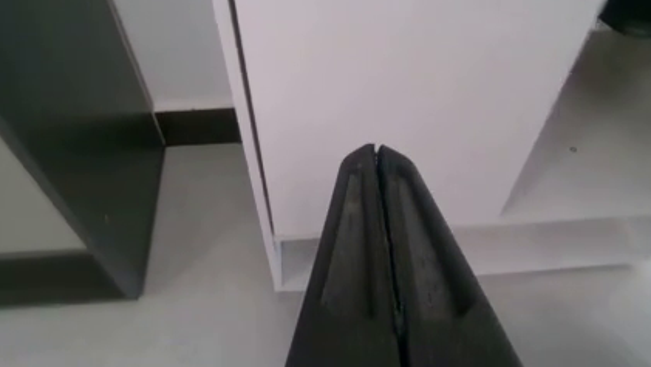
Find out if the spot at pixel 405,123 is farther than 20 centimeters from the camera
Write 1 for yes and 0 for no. 1
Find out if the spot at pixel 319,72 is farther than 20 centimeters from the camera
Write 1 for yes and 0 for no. 1
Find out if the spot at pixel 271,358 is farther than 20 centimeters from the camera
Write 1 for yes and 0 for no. 1
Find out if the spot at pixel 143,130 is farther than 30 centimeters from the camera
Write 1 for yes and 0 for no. 1
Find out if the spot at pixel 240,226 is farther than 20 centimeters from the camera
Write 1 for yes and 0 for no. 1
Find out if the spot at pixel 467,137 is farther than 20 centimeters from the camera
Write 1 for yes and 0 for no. 1
